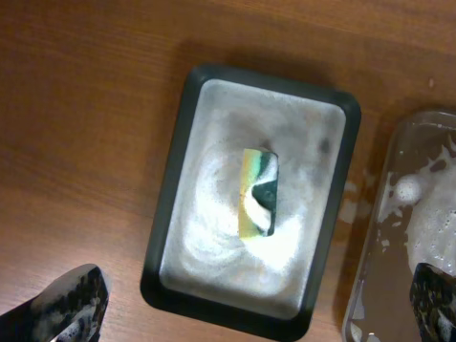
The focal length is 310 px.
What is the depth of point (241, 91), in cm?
36.0
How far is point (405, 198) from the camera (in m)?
0.35
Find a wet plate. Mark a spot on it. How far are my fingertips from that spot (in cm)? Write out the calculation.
Where the fingertips would meet: at (257, 282), depth: about 9.5 cm
Wet plate: at (228, 278), depth: about 36.3 cm
Forward = object depth - fingertip depth = 36.3 - 9.5 = 26.8 cm
Right of the fingertips: about -3.6 cm
Down from the fingertips: about 9.0 cm
Total distance = sqrt(forward^2 + right^2 + down^2) = sqrt(26.8^2 + (-3.6)^2 + 9.0^2) = 28.5 cm
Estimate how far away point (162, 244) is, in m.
0.36
